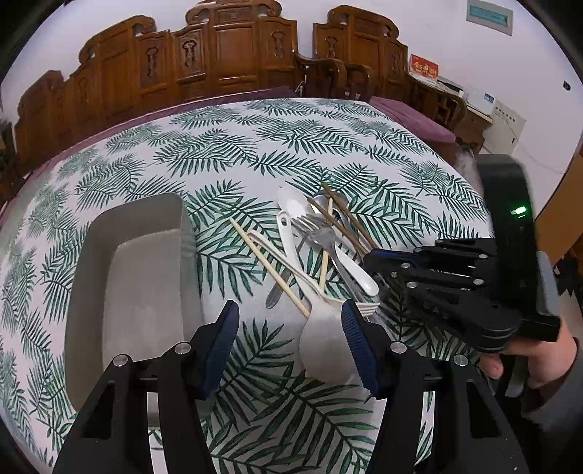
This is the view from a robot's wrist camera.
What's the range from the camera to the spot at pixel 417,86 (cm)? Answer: 103.0
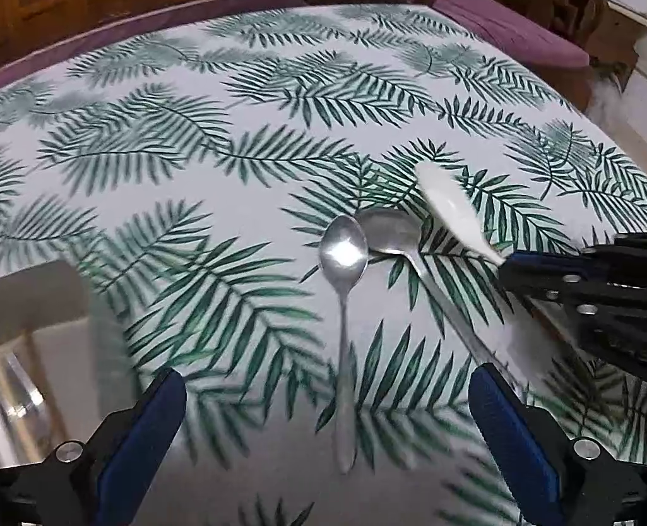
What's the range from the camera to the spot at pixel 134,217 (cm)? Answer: 25.4
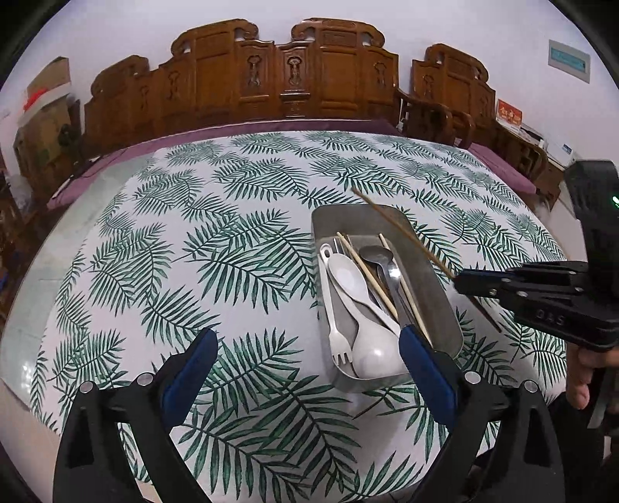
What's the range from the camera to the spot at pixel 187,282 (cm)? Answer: 27.3
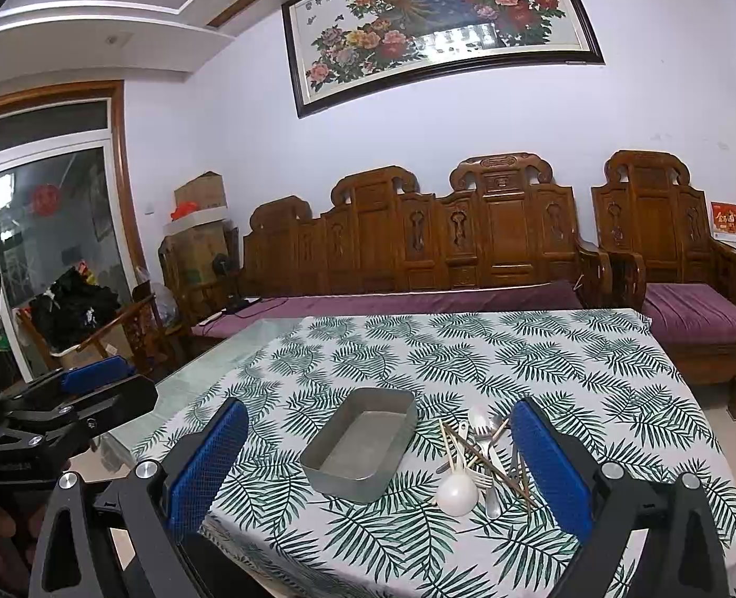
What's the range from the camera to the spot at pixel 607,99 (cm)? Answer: 104.8
